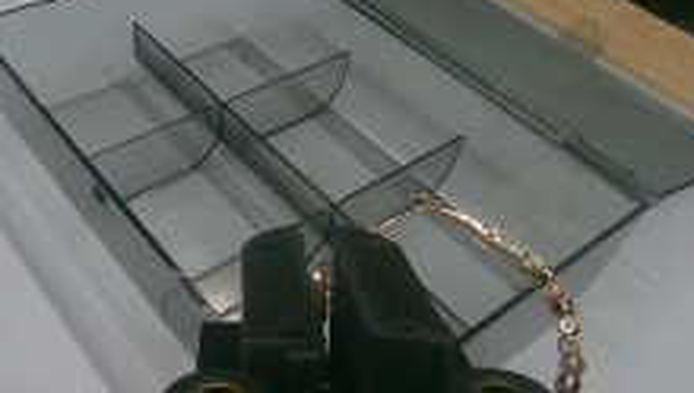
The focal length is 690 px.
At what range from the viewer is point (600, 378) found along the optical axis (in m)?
0.22

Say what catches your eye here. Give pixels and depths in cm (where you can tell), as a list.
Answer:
- box (394, 83): 26.9 cm
- gold bracelet (533, 267)

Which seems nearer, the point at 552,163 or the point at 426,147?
the point at 552,163

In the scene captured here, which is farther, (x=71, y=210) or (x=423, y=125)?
(x=423, y=125)

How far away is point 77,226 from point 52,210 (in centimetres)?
1.2

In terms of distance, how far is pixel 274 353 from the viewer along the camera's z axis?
0.07 metres

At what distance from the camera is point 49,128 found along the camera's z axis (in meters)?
0.20

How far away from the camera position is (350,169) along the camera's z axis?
26.6 centimetres

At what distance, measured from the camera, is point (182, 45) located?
29.5 cm

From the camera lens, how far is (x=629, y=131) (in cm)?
30.9

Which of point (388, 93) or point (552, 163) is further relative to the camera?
point (388, 93)

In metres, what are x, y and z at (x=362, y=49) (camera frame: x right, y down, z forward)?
(0.005, -0.057, 0.275)

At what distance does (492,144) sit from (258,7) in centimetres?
12.8

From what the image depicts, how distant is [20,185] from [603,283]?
206 mm

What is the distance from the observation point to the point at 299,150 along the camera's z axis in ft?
0.88

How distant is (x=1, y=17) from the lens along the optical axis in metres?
0.23

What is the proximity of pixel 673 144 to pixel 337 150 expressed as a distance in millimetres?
140

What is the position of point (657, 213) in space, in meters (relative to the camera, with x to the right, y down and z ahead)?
(0.115, 0.007, 0.280)
